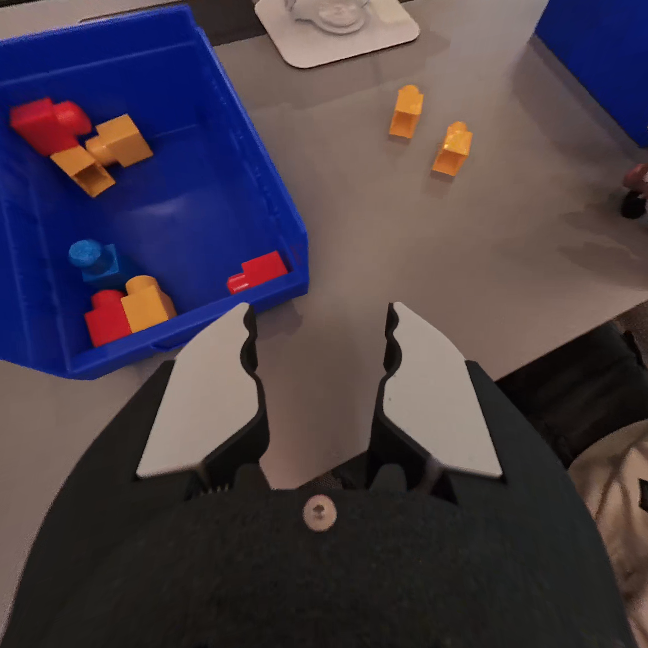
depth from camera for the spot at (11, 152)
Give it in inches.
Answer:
about 9.9 in
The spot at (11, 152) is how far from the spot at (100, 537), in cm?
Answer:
about 37.4 cm
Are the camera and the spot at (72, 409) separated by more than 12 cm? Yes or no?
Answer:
yes
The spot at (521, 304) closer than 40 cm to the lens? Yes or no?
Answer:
yes
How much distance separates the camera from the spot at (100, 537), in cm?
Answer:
about 4.9 cm
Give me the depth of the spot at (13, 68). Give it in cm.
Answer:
about 24.9 cm
